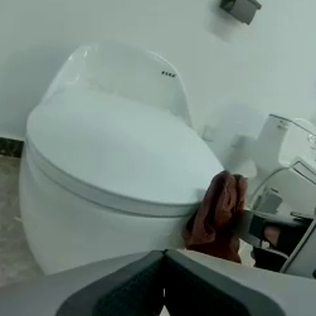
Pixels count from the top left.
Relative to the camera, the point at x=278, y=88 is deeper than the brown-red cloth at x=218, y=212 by 0.901 m.
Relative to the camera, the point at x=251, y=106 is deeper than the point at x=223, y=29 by 0.263 m.
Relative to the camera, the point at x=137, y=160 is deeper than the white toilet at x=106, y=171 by 0.039 m.
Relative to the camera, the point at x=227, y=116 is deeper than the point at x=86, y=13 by 0.426 m.
